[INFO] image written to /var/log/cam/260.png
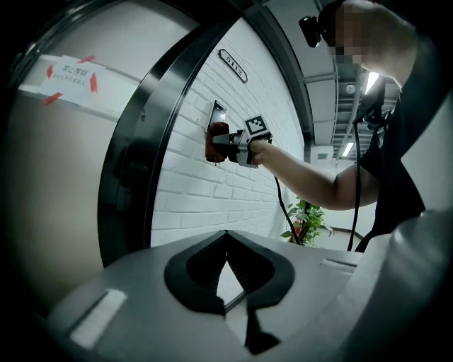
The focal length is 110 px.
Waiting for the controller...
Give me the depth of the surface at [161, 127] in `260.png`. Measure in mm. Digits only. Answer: 245
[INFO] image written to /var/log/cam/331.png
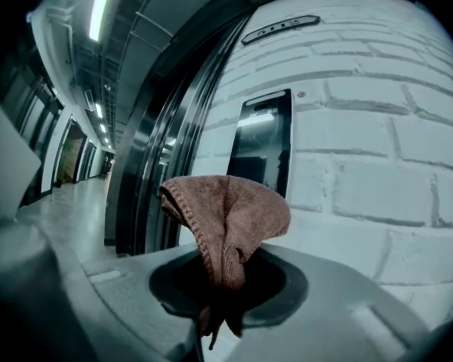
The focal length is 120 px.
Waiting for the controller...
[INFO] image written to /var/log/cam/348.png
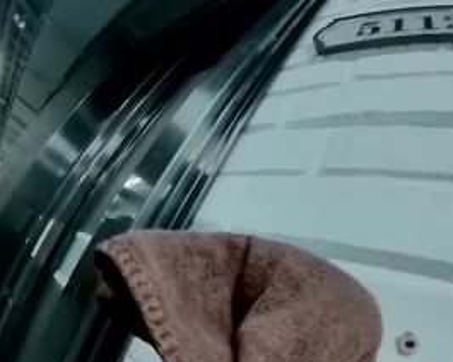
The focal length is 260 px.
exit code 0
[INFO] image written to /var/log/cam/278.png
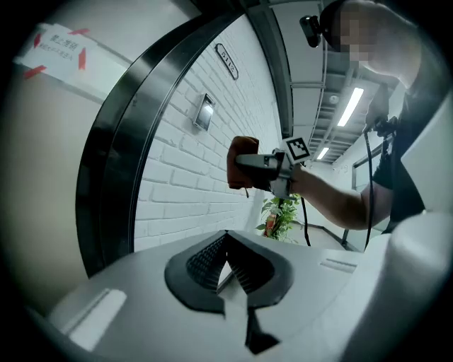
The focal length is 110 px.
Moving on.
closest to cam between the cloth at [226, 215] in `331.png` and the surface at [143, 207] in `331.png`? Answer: cloth at [226, 215] in `331.png`
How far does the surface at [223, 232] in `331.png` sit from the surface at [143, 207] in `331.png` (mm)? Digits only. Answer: 1133
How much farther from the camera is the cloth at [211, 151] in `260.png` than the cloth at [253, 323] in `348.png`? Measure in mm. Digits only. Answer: 291
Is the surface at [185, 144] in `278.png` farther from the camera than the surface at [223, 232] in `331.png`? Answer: Yes.
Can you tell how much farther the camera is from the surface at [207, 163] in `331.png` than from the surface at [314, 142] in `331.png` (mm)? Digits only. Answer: 103
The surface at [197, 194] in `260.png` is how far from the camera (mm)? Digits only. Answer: 396
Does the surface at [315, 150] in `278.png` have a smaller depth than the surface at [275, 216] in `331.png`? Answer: No.
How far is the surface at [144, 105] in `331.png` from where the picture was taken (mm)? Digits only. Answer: 1636
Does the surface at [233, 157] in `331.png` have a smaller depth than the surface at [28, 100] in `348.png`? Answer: Yes.
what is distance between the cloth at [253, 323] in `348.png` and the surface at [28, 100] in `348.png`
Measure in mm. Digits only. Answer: 4977
